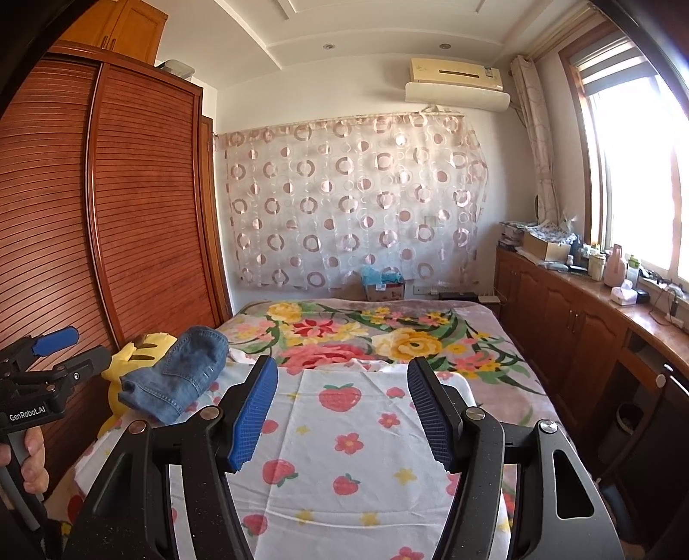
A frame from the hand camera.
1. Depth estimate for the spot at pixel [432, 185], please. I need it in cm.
I'd estimate 136.6 centimetres.
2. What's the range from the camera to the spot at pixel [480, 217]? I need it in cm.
Approximately 138.4 centimetres.
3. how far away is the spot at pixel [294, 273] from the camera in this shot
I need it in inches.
It's 65.0 inches away.
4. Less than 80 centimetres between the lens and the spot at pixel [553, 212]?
Nope
